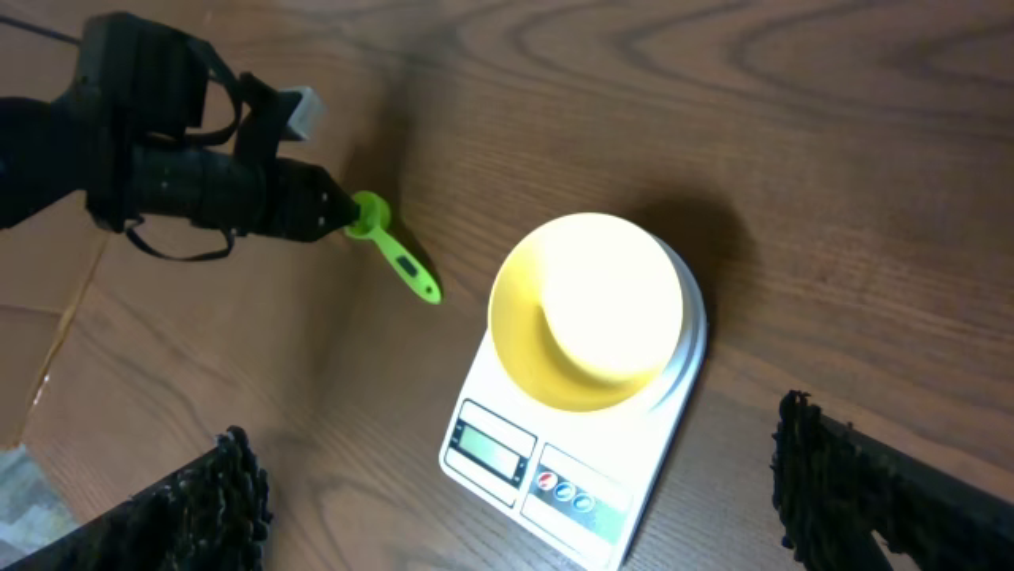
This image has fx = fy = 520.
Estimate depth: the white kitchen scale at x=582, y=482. Around 33.8 centimetres
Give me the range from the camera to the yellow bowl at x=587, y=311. Around 33.9 centimetres
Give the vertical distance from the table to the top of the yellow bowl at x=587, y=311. Around 7.8 centimetres
